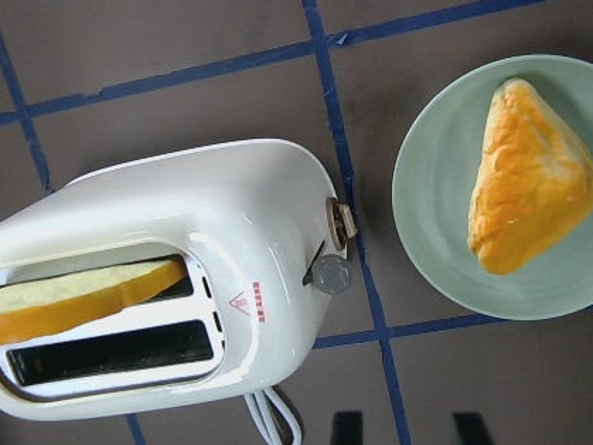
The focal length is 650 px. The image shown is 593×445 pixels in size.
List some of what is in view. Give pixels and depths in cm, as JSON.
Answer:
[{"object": "toaster", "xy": [237, 207], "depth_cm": 36.8}]

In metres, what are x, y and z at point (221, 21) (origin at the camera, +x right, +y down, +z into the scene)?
(-0.055, -0.148, 0.490)

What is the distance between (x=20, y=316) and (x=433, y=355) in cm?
33.9

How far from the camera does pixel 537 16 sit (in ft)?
1.46

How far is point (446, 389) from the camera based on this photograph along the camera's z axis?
0.56m

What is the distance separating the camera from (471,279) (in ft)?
1.66

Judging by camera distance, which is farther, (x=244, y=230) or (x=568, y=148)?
(x=568, y=148)

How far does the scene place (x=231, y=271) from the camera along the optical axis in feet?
1.22

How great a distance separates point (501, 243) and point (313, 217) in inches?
5.56

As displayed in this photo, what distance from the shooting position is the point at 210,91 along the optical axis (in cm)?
50.9

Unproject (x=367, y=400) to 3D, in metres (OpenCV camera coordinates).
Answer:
(0.062, 0.156, 0.573)

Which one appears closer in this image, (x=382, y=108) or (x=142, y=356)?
(x=142, y=356)

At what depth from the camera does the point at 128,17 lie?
503 millimetres

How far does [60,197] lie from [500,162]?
31.0 cm

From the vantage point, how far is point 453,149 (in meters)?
0.48

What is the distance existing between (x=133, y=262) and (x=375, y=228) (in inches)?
8.06

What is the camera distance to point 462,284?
1.653 feet

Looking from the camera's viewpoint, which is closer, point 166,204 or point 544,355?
point 166,204
